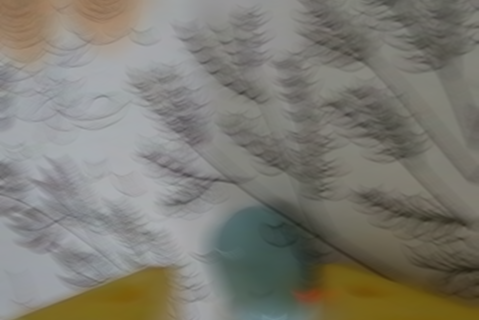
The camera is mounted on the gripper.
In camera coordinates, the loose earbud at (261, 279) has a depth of 9cm.
